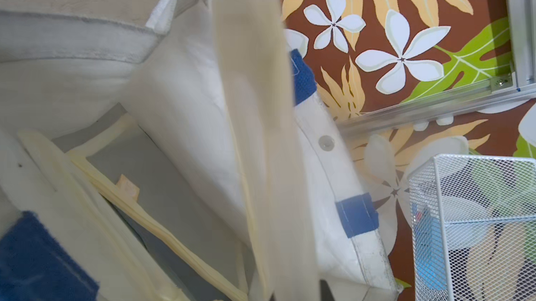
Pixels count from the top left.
For alignment with the canvas bag at [50, 68], what lateral step should the arm take?
A) right by 4.0 inches
B) left by 4.0 inches
B) left by 4.0 inches

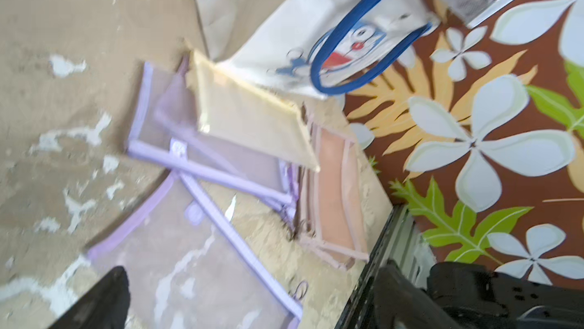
For alignment with the canvas bag at [305, 7], what lateral step should the arm take?
A) left by 2.5 inches
B) right by 2.5 inches
B) right by 2.5 inches

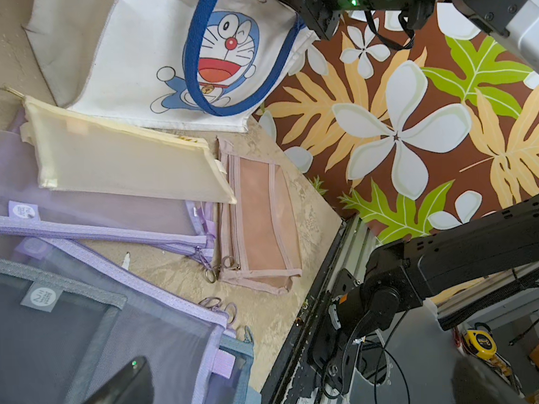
For alignment with the canvas bag at [147, 16], what lateral step should the arm take?
A) right by 6.5 inches
B) left by 6.5 inches
B) left by 6.5 inches

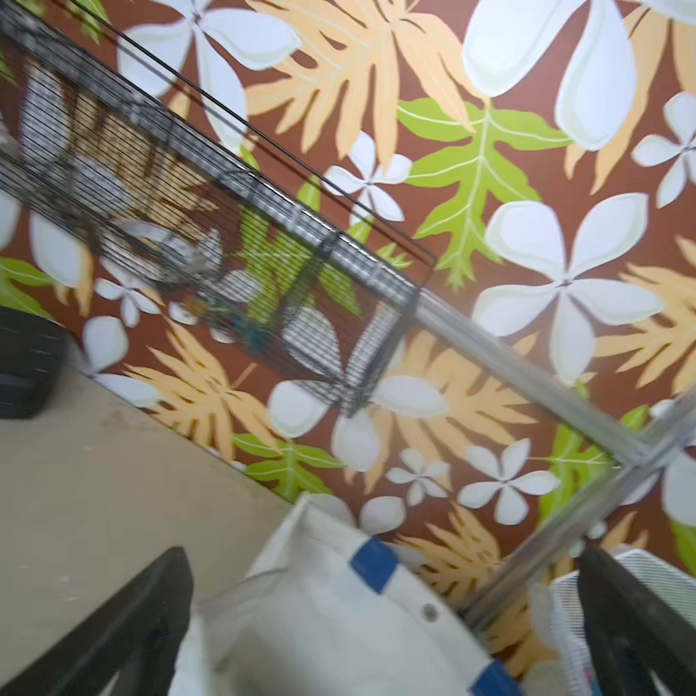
For alignment with the canvas bag at [329, 624], what lateral step should the arm take?
A) left by 2.0 inches
B) right by 2.0 inches
A) left by 2.0 inches

